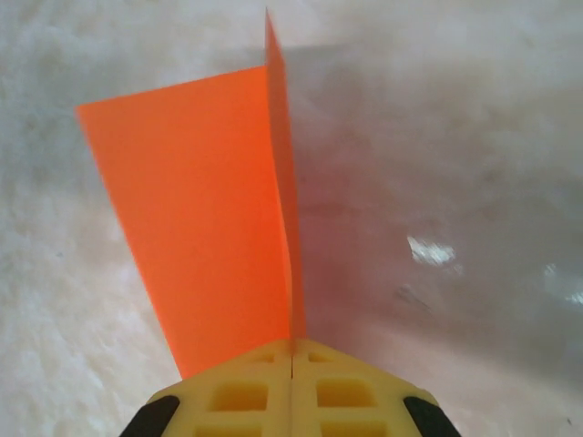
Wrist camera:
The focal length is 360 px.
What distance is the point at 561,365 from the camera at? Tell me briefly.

I'd say 114 millimeters.

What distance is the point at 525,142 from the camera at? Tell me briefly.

I'd say 123 millimeters.

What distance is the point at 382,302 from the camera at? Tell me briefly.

I'd say 141 millimeters.

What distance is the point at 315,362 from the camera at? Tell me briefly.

I'd say 77 millimeters.

